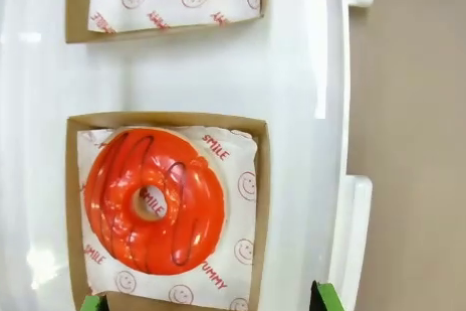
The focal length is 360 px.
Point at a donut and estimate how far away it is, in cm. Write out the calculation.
Position in the image: (169, 244)
Edges: (154, 128), (154, 274)
Size in the image = 274 − 128 = 146 px
Physical size ≈ 8.9 cm
Depth = focal length × physical size ÷ size in the image = 360 × 8.9 ÷ 146 = 21.9 cm
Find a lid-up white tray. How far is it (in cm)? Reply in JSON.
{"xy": [276, 69], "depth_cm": 21.0}
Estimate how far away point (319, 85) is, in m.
0.202
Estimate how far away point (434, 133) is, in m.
0.188
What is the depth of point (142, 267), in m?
0.224
